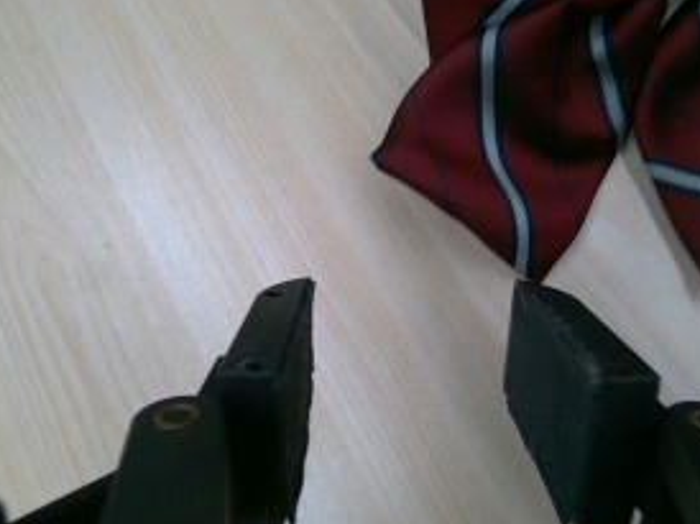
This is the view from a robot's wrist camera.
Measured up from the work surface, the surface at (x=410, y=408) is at 0mm.
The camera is 168mm above the work surface.
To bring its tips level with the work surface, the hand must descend 55mm.
